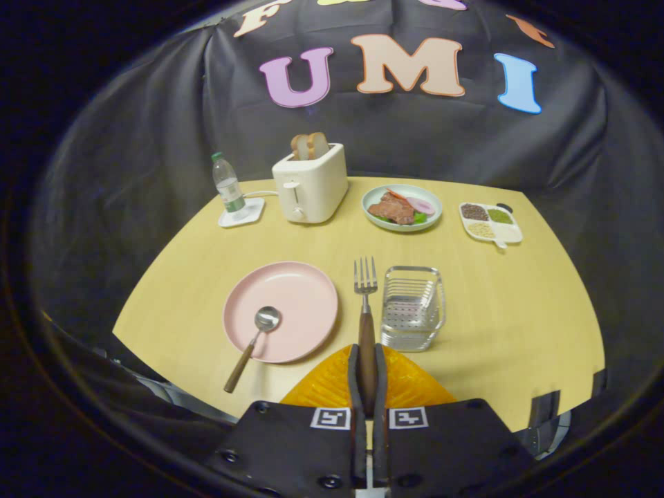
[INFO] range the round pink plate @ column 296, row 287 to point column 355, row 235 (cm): 19.8
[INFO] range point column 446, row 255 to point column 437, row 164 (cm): 47.4
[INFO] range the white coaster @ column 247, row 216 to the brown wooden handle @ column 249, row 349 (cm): 46.1
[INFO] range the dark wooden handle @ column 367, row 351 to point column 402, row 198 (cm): 51.5
